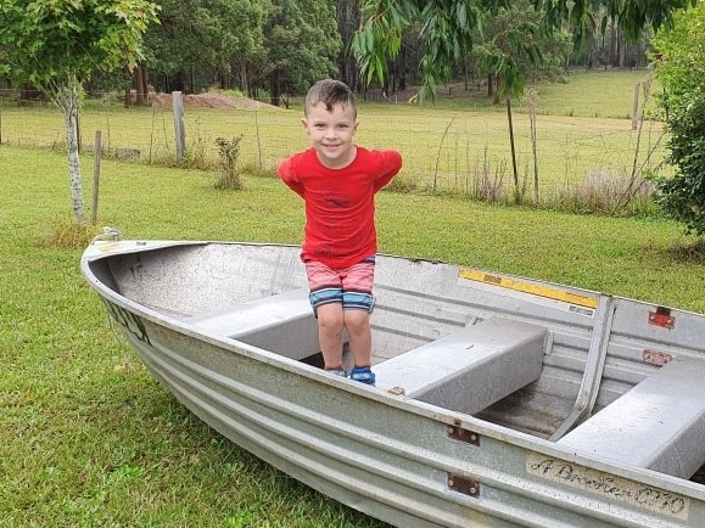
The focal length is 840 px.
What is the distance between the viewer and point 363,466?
3328 millimetres

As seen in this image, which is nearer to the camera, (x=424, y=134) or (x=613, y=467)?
(x=613, y=467)

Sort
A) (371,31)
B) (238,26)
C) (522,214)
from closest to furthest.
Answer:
1. (371,31)
2. (522,214)
3. (238,26)

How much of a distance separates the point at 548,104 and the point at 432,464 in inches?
2106

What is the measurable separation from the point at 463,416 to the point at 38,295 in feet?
17.7

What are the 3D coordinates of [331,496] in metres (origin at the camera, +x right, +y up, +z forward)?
(-0.09, -1.00, 3.62)

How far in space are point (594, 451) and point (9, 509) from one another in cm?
258

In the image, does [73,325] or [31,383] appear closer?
[31,383]

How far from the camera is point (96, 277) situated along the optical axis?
4.85 m

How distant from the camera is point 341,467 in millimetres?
3473

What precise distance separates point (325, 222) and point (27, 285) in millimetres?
4662

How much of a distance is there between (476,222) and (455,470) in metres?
8.64

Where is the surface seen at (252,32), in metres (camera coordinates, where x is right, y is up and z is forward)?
(-5.25, 12.25, 44.99)

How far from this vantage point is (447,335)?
15.2 feet

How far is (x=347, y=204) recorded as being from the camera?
390 centimetres

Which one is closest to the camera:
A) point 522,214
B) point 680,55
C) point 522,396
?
point 522,396

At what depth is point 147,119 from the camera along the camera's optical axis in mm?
34050

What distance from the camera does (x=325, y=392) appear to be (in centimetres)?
333

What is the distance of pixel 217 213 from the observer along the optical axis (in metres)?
11.9

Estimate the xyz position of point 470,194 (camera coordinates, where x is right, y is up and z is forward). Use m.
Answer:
(1.94, 1.15, 13.77)

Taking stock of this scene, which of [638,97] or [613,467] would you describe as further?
[638,97]

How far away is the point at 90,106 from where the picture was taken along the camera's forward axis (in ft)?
141

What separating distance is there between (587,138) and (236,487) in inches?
995
